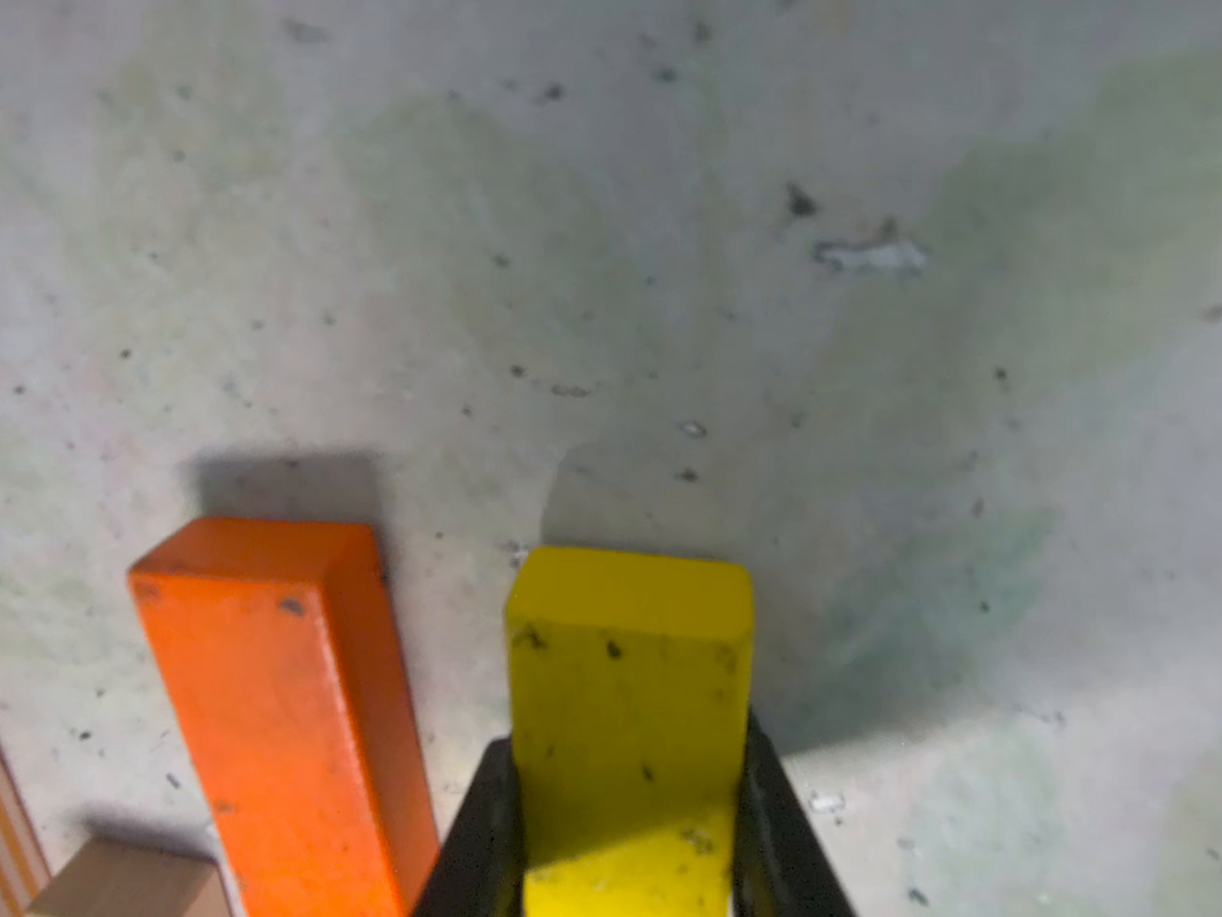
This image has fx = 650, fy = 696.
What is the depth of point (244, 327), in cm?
8.6
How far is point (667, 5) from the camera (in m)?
0.065
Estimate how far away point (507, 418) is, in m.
0.084
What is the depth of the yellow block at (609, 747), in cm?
8.2
